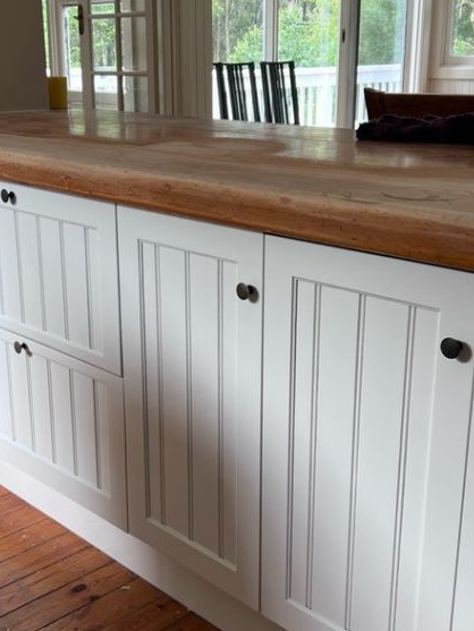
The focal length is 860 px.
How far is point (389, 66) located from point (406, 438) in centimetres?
630

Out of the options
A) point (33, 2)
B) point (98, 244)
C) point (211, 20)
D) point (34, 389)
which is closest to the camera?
point (98, 244)

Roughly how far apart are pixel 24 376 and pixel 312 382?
863 mm

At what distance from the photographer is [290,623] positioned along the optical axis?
138 centimetres

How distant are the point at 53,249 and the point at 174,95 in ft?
9.72

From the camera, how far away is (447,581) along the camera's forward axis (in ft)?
3.66

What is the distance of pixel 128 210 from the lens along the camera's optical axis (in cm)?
148

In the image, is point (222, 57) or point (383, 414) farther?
point (222, 57)

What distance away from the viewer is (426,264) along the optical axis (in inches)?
41.0

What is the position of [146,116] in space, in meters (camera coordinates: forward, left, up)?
(2.55, 0.27, 0.59)

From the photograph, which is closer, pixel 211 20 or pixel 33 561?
pixel 33 561

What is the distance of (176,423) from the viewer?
4.89 ft

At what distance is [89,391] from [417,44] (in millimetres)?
6116

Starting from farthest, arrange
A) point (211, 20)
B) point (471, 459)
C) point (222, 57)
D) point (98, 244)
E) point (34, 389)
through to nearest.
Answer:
point (222, 57) → point (211, 20) → point (34, 389) → point (98, 244) → point (471, 459)

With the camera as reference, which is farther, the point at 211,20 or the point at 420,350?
the point at 211,20

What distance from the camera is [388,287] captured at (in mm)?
1093

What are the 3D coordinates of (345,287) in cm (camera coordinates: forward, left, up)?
(115, -14, 4)

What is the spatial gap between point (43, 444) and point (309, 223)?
0.98 m

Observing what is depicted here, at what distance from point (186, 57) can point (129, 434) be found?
126 inches

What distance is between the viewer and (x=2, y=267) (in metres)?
1.84

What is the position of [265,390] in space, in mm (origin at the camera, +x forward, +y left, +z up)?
(1304, -44, -114)

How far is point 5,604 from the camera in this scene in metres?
1.76

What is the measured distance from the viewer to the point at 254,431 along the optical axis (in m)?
1.34
